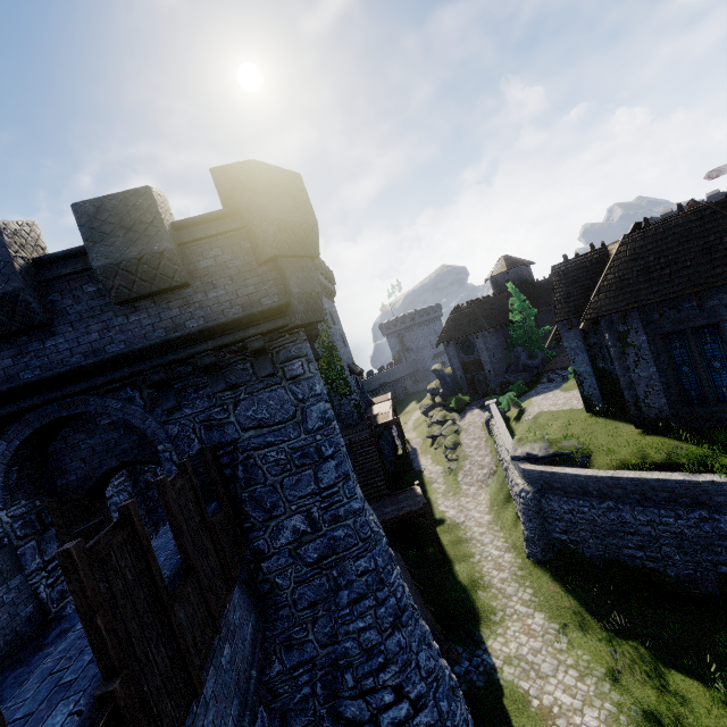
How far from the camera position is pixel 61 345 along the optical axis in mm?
6699

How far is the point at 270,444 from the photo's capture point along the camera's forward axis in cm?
773

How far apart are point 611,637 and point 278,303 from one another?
1660cm

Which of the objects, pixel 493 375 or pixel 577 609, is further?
pixel 493 375

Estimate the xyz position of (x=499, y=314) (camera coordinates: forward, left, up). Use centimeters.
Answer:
(4103, -1532, 558)

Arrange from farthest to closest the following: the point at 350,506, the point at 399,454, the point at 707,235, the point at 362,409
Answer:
the point at 399,454, the point at 362,409, the point at 707,235, the point at 350,506

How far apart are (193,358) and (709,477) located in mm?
16751

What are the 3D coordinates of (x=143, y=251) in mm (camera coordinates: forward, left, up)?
(6504, 3933, 2002)

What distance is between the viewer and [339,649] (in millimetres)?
7770

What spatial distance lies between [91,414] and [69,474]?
138cm

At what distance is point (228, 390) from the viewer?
25.0 feet

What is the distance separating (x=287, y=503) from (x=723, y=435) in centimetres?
1716

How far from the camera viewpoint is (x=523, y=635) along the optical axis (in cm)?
1465

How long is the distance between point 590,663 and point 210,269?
57.0ft

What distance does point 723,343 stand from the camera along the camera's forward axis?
14.6 metres

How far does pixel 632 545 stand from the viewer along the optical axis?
46.3 feet

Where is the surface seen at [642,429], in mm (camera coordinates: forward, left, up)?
(17406, -13354, -3182)

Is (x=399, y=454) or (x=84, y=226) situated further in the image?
(x=399, y=454)

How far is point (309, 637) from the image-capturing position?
7.77 meters

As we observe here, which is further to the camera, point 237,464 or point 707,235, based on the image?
point 707,235

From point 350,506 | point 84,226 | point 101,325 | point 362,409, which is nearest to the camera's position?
point 84,226

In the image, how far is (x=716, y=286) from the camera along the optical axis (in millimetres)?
13938

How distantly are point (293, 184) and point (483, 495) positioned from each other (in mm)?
24427
